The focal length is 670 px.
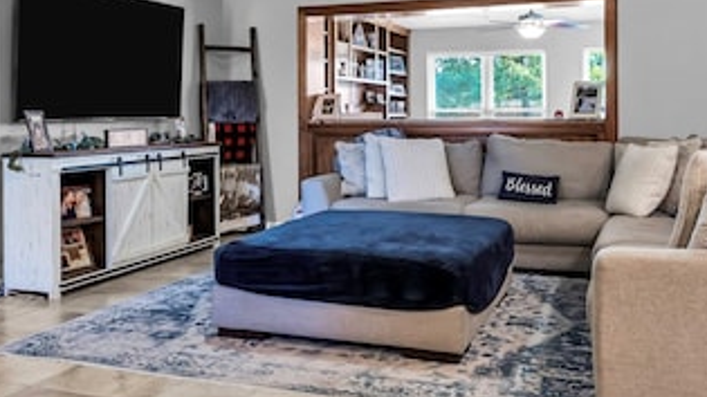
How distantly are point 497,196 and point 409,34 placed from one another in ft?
16.5

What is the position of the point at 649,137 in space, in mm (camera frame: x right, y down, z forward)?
(2179, -448, 4776)

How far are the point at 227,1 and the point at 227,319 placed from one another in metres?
3.79

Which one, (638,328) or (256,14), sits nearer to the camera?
(638,328)

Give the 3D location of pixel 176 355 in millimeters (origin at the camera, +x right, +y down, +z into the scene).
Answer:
(-759, 668, 3081)

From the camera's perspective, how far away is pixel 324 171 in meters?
6.06

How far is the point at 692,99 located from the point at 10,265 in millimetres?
4683

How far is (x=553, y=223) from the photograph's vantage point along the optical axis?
166 inches

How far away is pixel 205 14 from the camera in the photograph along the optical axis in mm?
5891

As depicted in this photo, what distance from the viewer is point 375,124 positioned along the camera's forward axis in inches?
226

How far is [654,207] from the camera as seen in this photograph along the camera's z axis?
4.10 meters

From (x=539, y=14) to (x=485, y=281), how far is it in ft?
18.0

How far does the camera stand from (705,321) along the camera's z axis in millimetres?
2039

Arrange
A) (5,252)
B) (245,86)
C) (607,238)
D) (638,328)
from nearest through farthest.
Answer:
(638,328) < (607,238) < (5,252) < (245,86)

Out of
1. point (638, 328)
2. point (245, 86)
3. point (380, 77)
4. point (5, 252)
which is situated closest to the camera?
point (638, 328)

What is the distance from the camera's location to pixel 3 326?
11.9 feet

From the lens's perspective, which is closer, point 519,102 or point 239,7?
point 239,7

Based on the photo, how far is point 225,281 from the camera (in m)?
3.19

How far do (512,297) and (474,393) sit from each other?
1.33 m

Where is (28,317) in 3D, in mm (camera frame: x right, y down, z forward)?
(-1708, 609, 3784)

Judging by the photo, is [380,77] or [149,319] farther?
[380,77]

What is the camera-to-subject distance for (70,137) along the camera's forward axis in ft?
15.3

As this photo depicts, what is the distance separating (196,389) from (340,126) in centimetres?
346
